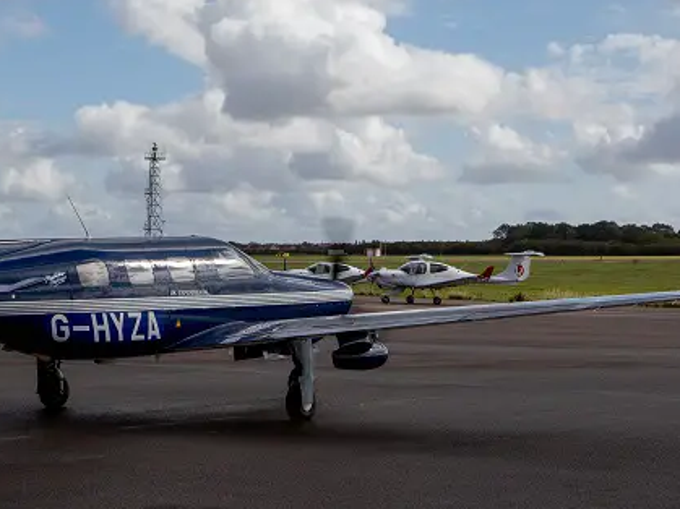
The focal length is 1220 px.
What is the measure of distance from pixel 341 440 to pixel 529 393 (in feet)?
24.0

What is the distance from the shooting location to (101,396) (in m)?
22.1

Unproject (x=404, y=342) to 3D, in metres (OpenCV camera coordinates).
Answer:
(2.00, 2.75, 38.48)

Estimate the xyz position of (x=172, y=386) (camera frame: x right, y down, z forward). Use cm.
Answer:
(-330, 261, 2406)

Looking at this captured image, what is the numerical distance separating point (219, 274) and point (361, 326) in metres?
2.51

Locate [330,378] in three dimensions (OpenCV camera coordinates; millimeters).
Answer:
(-216, 2600, 25833)

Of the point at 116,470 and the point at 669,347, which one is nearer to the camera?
the point at 116,470

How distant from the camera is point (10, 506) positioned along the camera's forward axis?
11.9 meters

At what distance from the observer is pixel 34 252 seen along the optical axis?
1849 centimetres

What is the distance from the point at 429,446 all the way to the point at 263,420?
12.1ft

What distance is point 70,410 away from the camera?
19942 millimetres

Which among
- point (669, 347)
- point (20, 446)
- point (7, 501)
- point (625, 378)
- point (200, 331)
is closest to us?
point (7, 501)

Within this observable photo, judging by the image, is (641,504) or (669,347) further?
(669,347)

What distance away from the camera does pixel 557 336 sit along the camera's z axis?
42.2 metres

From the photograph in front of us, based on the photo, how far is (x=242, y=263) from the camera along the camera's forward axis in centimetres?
2018

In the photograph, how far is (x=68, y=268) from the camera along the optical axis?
59.8 ft

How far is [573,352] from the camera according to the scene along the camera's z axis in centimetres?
3393

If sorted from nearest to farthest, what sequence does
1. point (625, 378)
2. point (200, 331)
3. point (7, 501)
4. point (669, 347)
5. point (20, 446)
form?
1. point (7, 501)
2. point (20, 446)
3. point (200, 331)
4. point (625, 378)
5. point (669, 347)

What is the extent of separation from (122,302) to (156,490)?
6.13 meters

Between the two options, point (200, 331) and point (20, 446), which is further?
point (200, 331)

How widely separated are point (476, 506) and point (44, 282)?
27.7 feet

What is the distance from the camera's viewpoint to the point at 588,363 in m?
30.0

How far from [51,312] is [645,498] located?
9126mm
